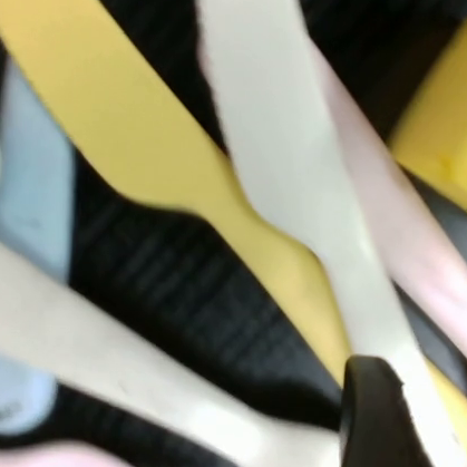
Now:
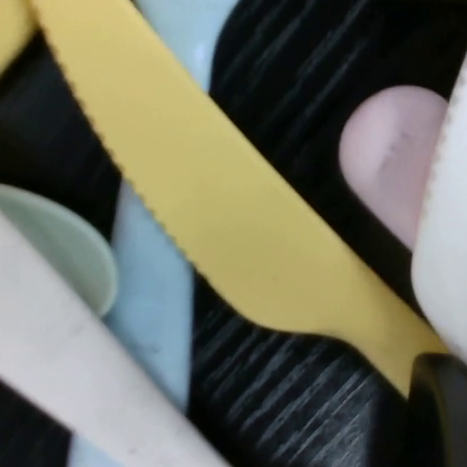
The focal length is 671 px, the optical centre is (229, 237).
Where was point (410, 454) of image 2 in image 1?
on the gripper
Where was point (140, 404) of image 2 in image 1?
[20, 267]
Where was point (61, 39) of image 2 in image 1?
out of view
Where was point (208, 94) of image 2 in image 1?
out of view
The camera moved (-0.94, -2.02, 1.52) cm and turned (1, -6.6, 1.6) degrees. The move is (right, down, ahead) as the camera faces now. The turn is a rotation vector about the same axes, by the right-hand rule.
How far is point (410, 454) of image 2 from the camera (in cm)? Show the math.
Same point in image 1: it moves with the camera, so can't triangulate
Estimated depth ≈ 11.3 cm
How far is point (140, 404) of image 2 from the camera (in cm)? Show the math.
Same point in image 1: (20, 267)
Lens distortion: small
With the camera's turn undone = (20, 267) rotated by (-1, 6.6, -1.6) degrees = (103, 282)
Disparity in y = 282 - 404 = -122 px
Pixels from centre = 282 - 237 = 45 px
Depth = (focal length · move down - pixels from centre · move ahead) / disparity = (671 · (-2.02) - 45 · 1.52) / (-122) = (-1355.42 - 68.4) / (-122) = -1423.82 / (-122) = 11.7 cm
